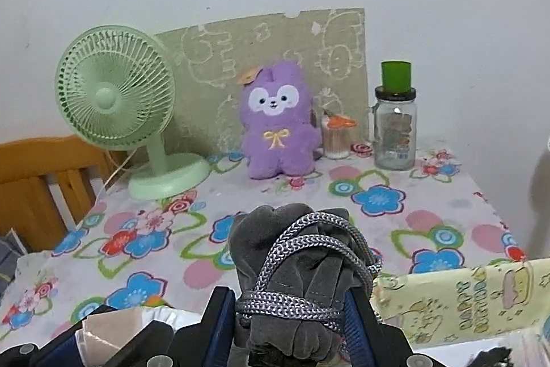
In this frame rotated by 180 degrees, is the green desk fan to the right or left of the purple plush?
right
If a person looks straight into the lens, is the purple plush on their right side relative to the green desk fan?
no
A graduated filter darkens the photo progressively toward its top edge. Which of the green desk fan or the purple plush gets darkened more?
the green desk fan
